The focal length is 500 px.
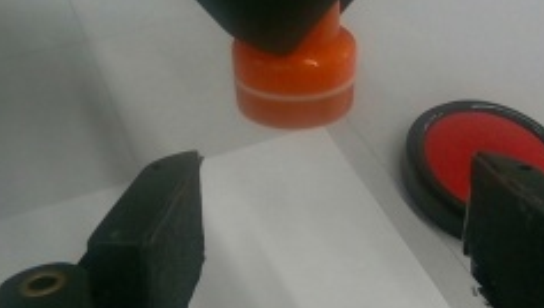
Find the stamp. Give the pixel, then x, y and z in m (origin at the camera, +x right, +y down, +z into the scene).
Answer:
(294, 79), at (0.005, -0.015, 0.103)

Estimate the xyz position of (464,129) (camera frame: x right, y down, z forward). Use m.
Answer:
(0.081, -0.010, 0.205)

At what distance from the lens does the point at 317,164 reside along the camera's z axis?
8.03 inches

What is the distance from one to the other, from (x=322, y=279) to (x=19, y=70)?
0.17 meters

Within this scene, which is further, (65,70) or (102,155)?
(65,70)

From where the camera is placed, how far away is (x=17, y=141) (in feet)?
0.67

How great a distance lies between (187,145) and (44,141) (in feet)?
0.19

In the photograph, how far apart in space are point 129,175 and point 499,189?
5.70 inches

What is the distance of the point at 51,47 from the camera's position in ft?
0.80

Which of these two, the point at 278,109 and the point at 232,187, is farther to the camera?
the point at 232,187

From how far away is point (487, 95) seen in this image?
0.782 ft

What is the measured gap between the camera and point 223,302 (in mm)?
164

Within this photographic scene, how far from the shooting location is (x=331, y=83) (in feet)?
0.34

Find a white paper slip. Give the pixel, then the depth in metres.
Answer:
(265, 265), 0.173 metres

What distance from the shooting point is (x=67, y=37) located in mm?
248

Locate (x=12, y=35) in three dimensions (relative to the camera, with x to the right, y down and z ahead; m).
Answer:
(-0.126, -0.057, 0.247)

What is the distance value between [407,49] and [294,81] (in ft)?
0.56

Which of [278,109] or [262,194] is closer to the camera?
[278,109]

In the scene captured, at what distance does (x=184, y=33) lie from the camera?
255 mm
